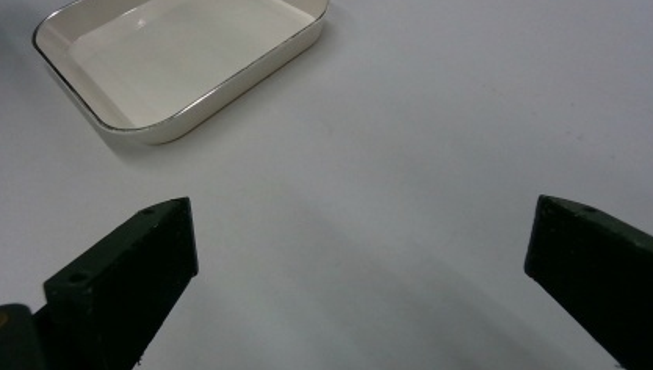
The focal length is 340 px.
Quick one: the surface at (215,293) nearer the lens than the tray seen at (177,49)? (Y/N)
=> Y
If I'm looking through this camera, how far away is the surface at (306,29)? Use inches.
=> 7.4in from the camera.
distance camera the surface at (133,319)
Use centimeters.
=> Roughly 6.6cm.
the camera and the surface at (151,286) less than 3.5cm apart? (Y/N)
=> N
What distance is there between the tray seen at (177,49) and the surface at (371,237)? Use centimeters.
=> Around 17.5cm.
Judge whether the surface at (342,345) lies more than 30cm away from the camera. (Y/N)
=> N
